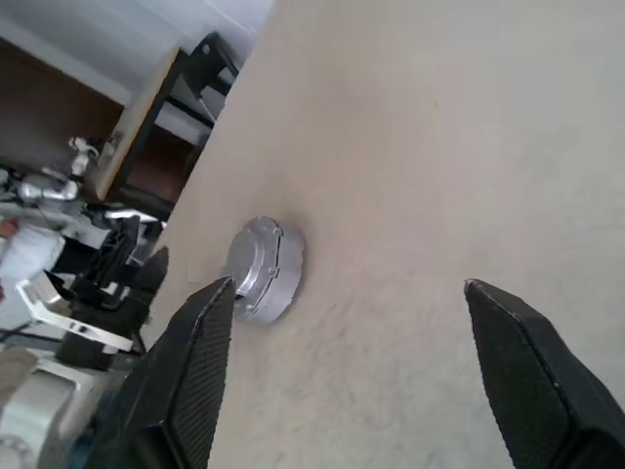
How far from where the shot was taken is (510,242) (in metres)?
0.178

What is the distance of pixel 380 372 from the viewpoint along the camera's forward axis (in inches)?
8.08

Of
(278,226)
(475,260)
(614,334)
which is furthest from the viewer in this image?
(278,226)

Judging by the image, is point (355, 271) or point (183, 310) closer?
point (183, 310)

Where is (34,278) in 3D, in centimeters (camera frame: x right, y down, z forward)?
(-22.2, 3.6, 31.0)

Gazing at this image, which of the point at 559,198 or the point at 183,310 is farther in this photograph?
the point at 559,198

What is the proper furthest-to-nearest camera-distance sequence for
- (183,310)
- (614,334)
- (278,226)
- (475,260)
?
(278,226) → (475,260) → (614,334) → (183,310)

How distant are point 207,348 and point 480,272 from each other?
146 millimetres

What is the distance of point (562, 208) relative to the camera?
6.54 inches

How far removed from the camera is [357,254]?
0.254 metres

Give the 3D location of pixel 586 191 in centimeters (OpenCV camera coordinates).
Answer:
(11.9, -1.8, 16.2)

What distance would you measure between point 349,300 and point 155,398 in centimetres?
18.8

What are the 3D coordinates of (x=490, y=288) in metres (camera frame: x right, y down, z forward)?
(0.047, 0.014, 0.098)

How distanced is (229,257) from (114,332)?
0.110 metres

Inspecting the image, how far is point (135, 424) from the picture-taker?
0.199 feet

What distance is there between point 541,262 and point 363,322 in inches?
3.95

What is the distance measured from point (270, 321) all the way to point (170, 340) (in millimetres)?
223

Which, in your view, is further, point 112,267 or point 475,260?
point 112,267

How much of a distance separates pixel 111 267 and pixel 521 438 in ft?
1.084

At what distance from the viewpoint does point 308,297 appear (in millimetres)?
276

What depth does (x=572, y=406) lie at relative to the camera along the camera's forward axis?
0.063 meters

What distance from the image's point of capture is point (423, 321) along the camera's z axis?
197 mm

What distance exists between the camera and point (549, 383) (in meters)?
0.068
